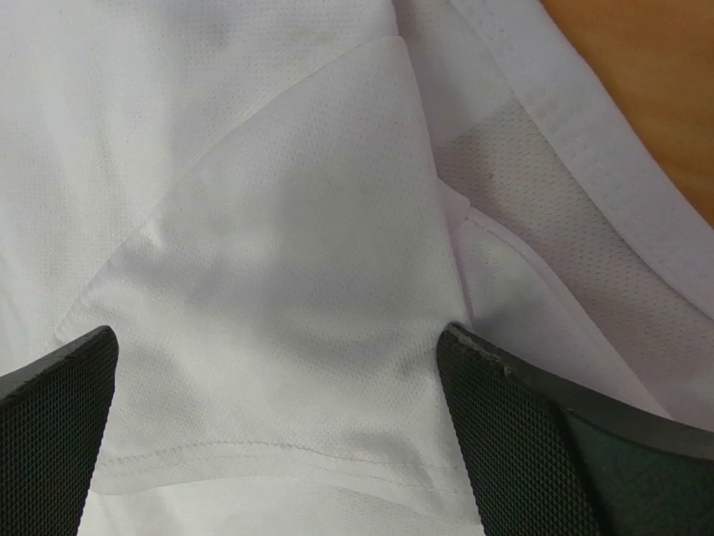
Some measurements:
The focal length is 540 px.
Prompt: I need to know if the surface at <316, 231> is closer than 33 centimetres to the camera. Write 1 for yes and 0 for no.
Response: 1

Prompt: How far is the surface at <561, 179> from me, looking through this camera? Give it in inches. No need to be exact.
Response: About 5 inches.

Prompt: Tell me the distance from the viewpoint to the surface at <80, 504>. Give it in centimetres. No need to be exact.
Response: About 11 centimetres.

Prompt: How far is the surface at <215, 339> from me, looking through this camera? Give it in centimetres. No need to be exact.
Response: About 17 centimetres.

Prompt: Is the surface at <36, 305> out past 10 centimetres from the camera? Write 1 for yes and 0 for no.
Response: 1

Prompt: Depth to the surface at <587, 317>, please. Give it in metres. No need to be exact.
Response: About 0.14 metres.

